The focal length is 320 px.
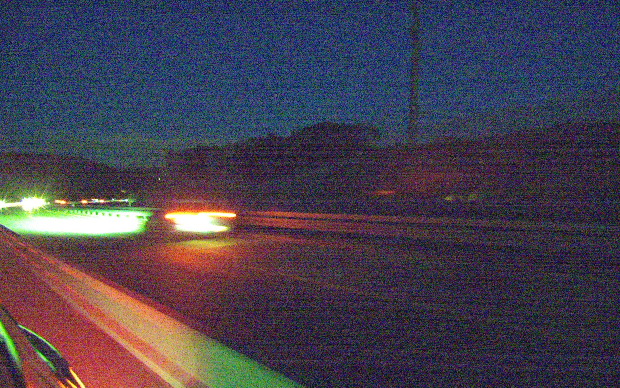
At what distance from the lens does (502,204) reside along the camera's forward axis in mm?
56048

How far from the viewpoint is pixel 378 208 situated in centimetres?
7151

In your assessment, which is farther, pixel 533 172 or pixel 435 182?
pixel 435 182

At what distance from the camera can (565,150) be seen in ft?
208

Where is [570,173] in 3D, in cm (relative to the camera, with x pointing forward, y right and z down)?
(5767, 4751, -340)

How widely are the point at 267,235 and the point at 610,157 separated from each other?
71.1 metres

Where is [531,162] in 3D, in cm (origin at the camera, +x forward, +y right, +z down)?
(6460, 4525, -594)

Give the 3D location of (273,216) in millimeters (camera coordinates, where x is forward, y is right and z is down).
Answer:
(12246, -1220, 856)

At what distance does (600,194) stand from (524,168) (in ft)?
51.2

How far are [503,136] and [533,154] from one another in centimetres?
1151

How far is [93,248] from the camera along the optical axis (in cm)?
968

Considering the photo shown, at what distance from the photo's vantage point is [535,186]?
5861cm

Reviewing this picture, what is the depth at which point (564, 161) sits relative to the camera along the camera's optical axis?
60724mm

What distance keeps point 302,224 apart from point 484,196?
59173 millimetres

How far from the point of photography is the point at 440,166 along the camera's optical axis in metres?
77.9

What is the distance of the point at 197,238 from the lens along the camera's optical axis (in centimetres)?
959

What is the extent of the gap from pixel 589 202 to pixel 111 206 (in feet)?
207

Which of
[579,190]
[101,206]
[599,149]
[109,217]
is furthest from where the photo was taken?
[599,149]

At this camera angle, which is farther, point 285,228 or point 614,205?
point 614,205

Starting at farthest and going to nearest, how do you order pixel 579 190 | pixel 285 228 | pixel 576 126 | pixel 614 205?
1. pixel 576 126
2. pixel 579 190
3. pixel 614 205
4. pixel 285 228

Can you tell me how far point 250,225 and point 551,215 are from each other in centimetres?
5615

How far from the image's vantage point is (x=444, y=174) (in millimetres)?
73747
